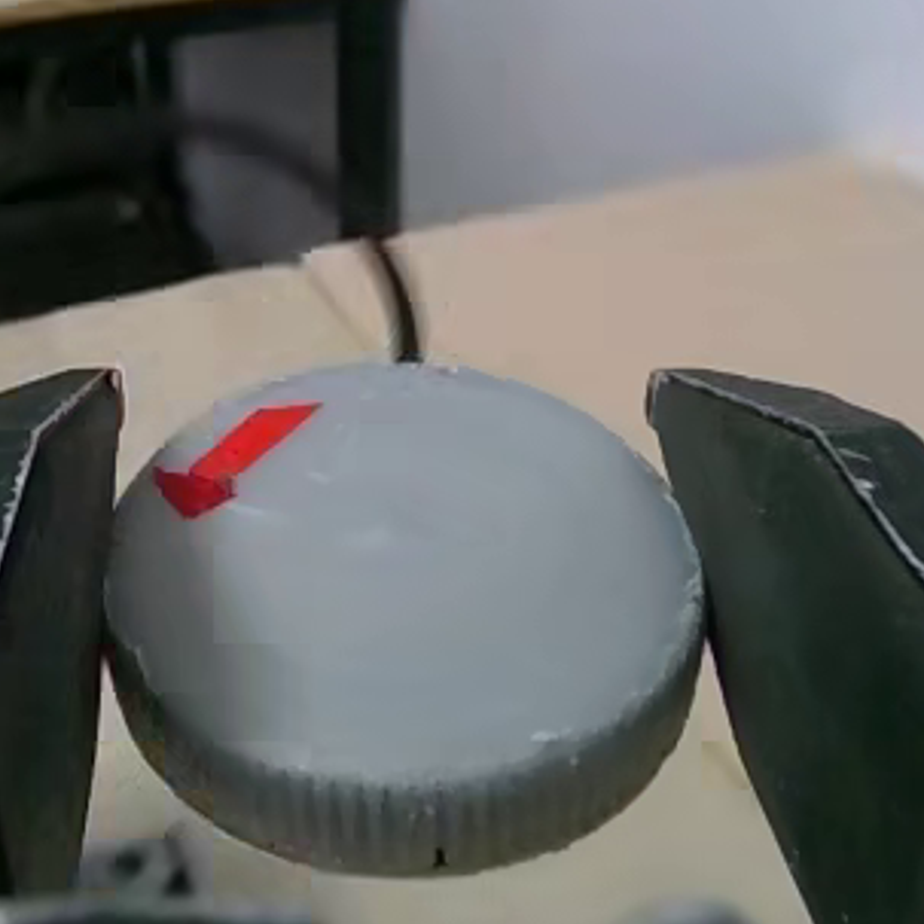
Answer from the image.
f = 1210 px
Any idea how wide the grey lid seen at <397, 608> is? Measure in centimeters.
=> Maybe 4.3 cm.
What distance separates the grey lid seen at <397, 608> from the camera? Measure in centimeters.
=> Close to 8.6 cm.
